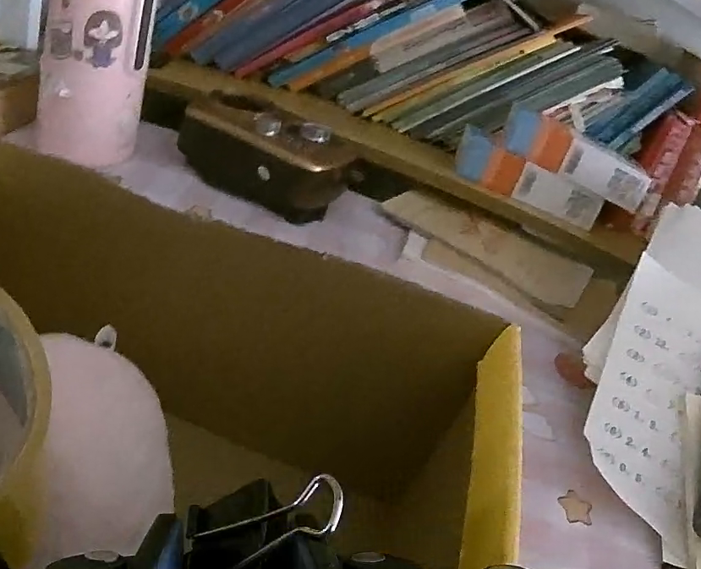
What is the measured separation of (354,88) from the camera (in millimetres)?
636

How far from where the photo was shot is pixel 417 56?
607mm

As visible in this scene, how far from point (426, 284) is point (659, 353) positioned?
18.6 cm

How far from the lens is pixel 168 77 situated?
0.587 meters

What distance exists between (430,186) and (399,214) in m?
0.075

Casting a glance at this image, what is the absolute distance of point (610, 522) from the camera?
344 millimetres

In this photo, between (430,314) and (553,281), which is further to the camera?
(553,281)

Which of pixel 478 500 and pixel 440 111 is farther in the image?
pixel 440 111

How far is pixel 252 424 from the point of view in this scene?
28.8 centimetres

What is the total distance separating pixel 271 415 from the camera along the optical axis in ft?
0.924

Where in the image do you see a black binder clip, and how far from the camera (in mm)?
(245, 553), 124 mm

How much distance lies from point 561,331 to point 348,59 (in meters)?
0.335

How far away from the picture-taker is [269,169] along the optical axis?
1.579 feet

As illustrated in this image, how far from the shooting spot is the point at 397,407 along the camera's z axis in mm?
264

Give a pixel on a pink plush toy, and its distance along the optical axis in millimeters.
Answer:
(110, 426), 190 millimeters

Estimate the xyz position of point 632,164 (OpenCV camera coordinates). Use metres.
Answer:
(0.284, -0.125, 0.580)

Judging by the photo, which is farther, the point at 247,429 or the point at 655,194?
the point at 655,194

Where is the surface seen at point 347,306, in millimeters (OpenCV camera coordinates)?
(-1, 8, 245)

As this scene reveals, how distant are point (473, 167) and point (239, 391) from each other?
1.313 feet
